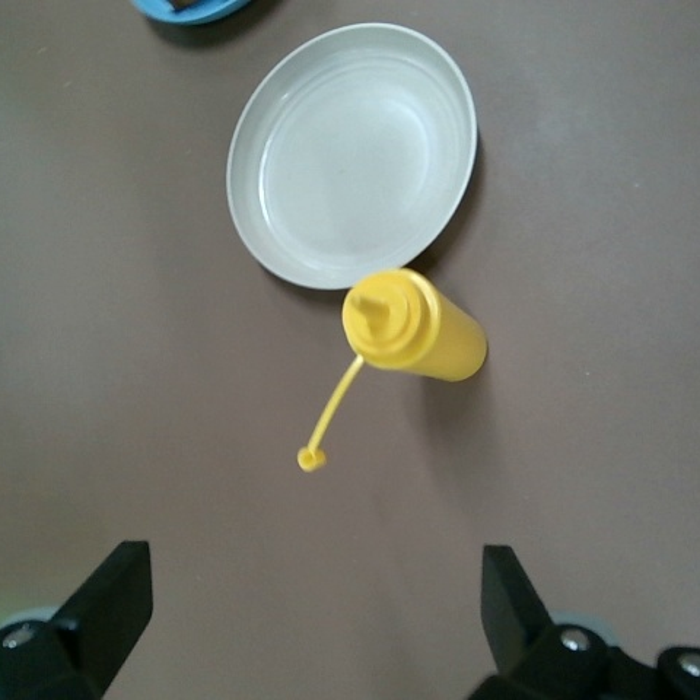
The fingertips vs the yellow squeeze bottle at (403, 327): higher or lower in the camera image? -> In the camera image, the fingertips appear lower than the yellow squeeze bottle at (403, 327).
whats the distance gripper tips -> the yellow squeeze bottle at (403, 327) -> Around 5 inches, I'd say.
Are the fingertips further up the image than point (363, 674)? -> Yes.
